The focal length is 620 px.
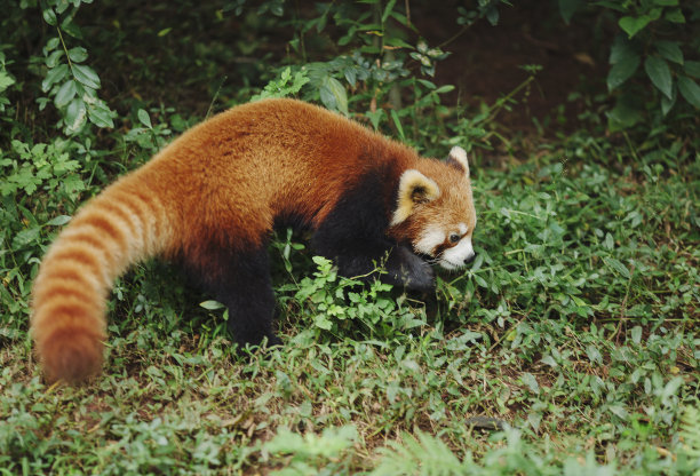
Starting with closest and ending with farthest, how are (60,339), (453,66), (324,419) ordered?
(60,339), (324,419), (453,66)

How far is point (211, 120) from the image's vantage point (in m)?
3.38

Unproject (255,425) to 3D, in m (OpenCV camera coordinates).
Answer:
(-0.42, 0.84, 2.77)

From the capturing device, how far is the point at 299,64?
4.39 metres

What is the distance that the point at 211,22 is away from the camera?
18.4ft

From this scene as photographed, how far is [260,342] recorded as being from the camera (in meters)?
3.13

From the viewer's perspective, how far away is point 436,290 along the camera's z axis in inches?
135

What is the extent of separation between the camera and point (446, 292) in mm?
3512

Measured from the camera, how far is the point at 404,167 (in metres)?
3.52

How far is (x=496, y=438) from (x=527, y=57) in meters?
4.39

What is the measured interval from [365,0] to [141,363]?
254 cm

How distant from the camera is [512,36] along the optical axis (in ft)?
20.9

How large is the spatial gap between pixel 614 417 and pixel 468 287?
38.5 inches

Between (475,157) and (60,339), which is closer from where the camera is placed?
(60,339)

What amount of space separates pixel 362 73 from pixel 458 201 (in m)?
1.08

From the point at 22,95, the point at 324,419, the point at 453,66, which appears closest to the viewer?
the point at 324,419

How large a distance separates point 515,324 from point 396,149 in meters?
1.20

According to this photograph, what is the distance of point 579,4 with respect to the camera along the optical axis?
184 inches

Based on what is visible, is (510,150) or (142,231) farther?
(510,150)

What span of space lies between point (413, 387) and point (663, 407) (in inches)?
46.9

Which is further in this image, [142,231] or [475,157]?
[475,157]

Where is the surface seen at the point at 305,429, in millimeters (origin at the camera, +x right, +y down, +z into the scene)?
(-201, 872, 2816)

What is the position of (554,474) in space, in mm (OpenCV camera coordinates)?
(750, 867, 2271)
